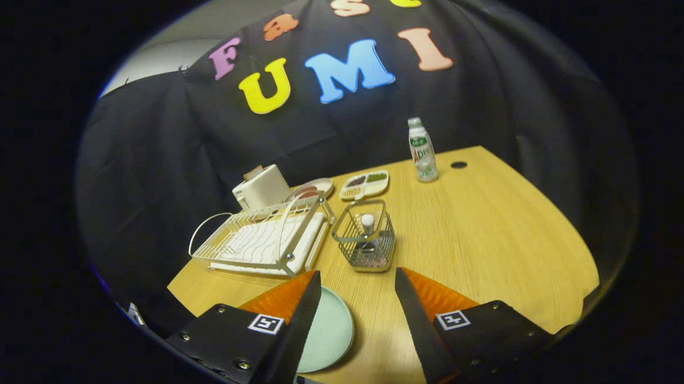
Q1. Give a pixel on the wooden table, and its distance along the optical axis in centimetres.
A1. 488,243, 24.1 cm

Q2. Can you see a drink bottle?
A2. Yes

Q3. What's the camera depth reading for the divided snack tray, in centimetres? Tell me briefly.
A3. Close to 60.8 cm.

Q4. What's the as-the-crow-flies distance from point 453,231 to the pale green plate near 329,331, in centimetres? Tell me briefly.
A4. The distance is about 28.4 cm.

